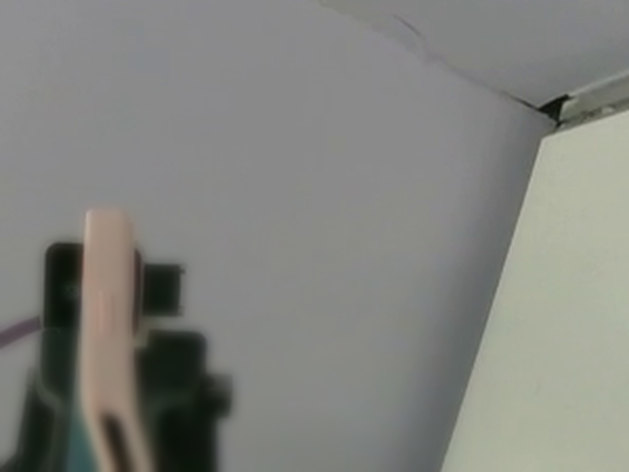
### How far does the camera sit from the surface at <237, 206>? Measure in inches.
25.8 inches

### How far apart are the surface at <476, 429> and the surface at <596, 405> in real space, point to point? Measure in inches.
4.3 inches

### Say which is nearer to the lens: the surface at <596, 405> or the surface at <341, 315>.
the surface at <596, 405>

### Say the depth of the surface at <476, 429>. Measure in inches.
24.2 inches

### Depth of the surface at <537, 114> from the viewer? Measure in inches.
28.4 inches

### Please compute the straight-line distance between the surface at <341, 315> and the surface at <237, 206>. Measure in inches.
4.8 inches

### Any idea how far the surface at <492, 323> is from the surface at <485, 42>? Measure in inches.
8.9 inches

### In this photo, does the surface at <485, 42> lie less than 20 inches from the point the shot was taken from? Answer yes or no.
no

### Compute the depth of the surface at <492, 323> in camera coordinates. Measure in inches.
25.2 inches

